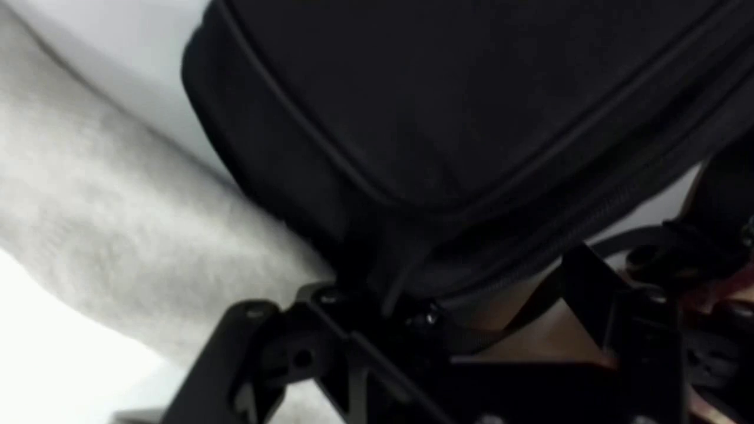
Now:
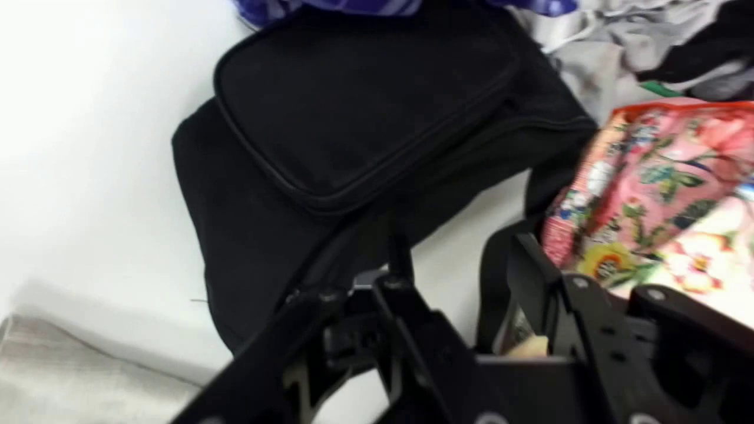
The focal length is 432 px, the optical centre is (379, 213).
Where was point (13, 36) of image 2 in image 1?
out of view
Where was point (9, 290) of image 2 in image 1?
out of view
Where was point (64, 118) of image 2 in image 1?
out of view
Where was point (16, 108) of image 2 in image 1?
out of view
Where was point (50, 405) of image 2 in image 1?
[1, 177]
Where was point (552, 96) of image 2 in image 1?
out of view
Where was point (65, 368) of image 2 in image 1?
[14, 108]
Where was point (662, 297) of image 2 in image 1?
on the gripper
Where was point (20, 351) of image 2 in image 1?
out of view
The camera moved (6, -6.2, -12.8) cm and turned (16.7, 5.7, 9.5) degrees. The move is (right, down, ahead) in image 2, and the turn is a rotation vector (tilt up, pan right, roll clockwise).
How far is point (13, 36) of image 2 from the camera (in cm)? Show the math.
Same point in image 1: out of view, so can't triangulate
Depth by eye ≈ 20.8 cm
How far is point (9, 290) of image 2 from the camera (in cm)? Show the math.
Same point in image 1: out of view, so can't triangulate
Depth by eye ≈ 23.3 cm
